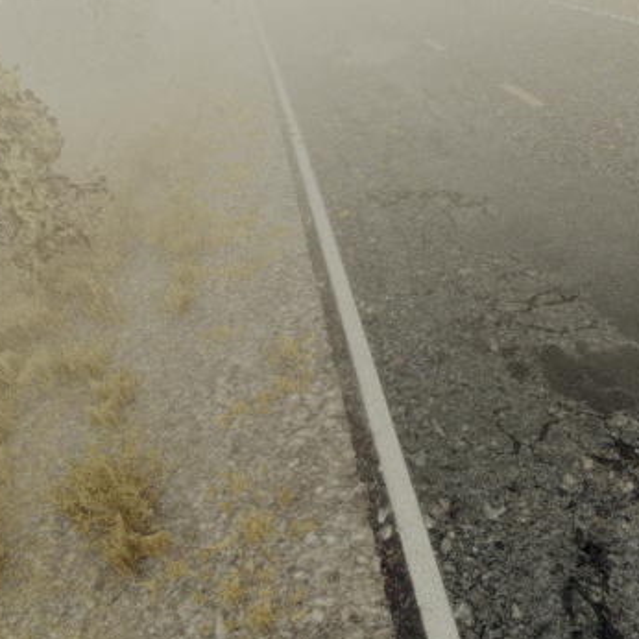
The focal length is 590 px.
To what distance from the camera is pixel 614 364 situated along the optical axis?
4.45 metres

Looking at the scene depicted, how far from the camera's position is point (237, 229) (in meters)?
8.37

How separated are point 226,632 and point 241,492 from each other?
104 centimetres

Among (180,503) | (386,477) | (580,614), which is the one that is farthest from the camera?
(180,503)

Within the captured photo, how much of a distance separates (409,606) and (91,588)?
2.20 metres

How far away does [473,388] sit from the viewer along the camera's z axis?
4579 mm

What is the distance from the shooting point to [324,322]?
236 inches

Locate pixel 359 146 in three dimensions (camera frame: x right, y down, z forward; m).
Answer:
(0.62, -2.72, 9.61)

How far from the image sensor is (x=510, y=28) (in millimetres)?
13905

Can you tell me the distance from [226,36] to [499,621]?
24.8 m

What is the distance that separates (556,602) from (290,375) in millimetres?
2944

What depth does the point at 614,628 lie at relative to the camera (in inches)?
116

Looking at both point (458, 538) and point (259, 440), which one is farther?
point (259, 440)

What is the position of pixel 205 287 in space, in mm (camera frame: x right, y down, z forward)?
(-1397, -380, 7223)

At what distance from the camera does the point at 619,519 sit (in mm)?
3428

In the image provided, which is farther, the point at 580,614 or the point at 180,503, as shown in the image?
the point at 180,503

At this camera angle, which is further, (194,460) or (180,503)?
(194,460)

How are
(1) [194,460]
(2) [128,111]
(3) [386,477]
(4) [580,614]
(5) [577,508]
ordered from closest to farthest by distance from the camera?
(4) [580,614] → (5) [577,508] → (3) [386,477] → (1) [194,460] → (2) [128,111]

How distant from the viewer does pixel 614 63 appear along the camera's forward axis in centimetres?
1032

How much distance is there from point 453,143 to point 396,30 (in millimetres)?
9133

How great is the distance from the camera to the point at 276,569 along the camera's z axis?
3.81 metres

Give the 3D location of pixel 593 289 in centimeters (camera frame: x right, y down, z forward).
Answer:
(237, -25, 525)

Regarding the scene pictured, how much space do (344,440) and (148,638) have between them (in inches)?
76.5
